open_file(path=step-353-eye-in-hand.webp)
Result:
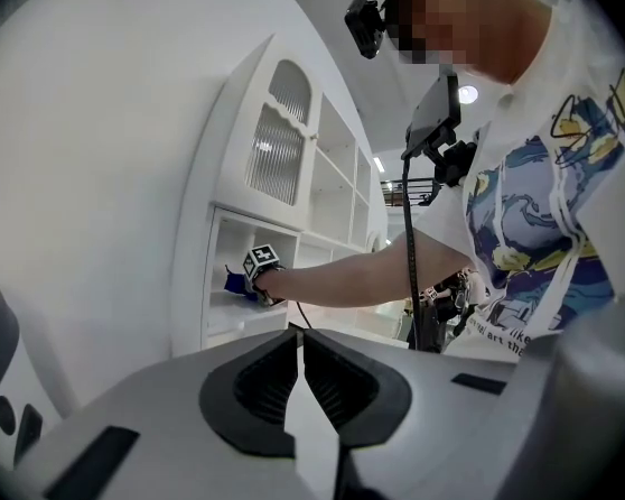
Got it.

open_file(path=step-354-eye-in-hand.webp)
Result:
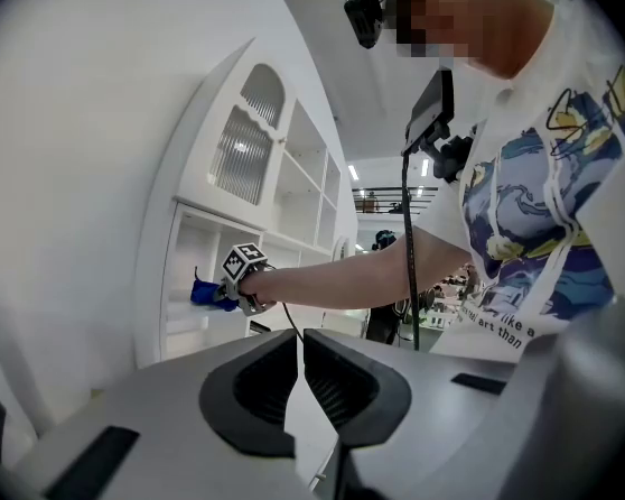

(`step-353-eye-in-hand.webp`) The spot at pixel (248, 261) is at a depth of 437 millimetres.
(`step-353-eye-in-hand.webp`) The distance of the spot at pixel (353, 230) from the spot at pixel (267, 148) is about 848 millimetres.
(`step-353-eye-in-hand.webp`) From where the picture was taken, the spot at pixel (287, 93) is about 405 millimetres away.
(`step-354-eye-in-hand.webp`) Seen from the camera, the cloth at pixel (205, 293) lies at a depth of 407 millimetres.
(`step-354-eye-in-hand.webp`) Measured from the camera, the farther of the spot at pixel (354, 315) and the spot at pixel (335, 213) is the spot at pixel (354, 315).
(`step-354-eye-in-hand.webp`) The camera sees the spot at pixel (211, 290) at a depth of 412 millimetres.
